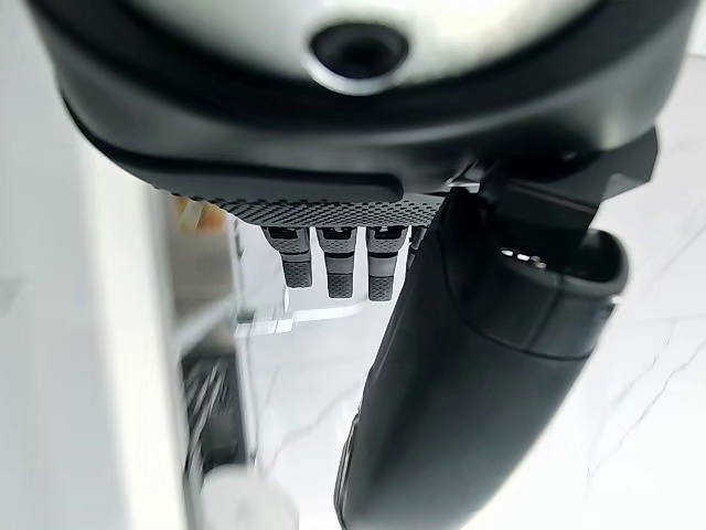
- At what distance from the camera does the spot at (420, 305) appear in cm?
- 6.9 cm
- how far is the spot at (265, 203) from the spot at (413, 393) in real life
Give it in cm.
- 5.7 cm
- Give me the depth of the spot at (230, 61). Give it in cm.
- 4.8 cm
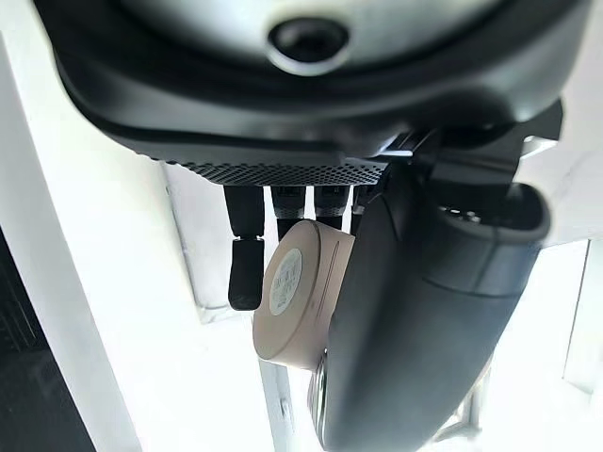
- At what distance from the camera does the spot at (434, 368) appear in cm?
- 6.8 cm
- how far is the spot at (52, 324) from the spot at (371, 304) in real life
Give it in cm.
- 34.7 cm
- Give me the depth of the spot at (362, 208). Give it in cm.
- 15.8 cm
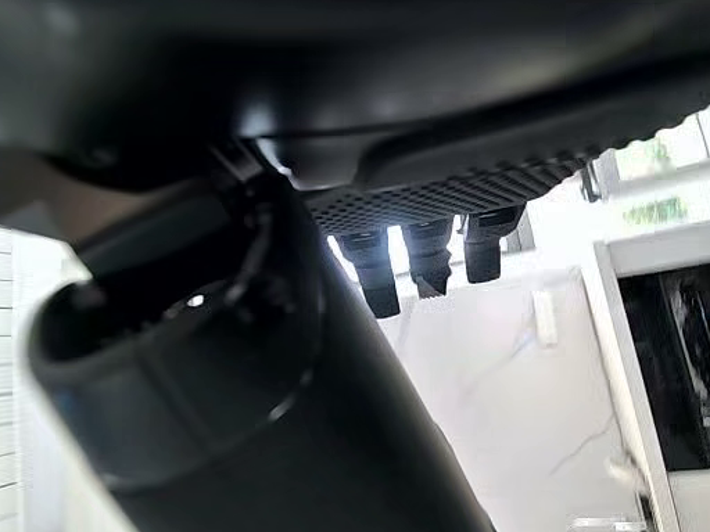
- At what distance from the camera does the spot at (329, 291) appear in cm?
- 6.7 cm
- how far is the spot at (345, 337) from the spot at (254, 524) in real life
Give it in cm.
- 2.9 cm
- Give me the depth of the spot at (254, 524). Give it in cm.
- 6.2 cm
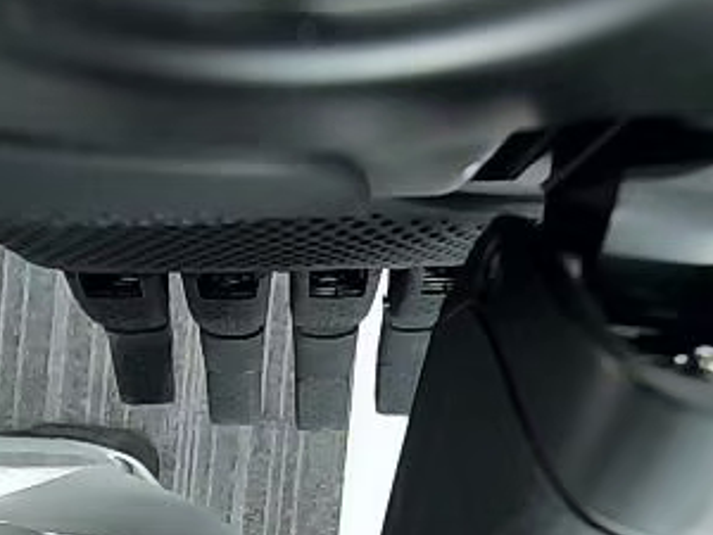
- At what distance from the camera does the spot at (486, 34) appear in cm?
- 5.6 cm
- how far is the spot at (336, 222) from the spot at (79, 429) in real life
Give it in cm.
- 57.7 cm
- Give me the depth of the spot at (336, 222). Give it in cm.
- 9.1 cm
